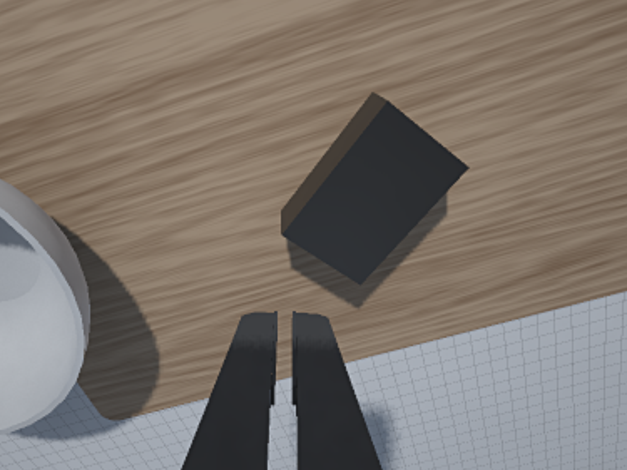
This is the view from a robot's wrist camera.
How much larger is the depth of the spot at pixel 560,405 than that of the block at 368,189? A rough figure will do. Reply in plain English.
It's 113 millimeters deeper.
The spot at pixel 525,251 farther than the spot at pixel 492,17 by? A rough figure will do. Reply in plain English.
Just about 54 millimeters.
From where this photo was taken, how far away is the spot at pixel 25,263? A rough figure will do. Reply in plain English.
Depth: 202 millimeters.
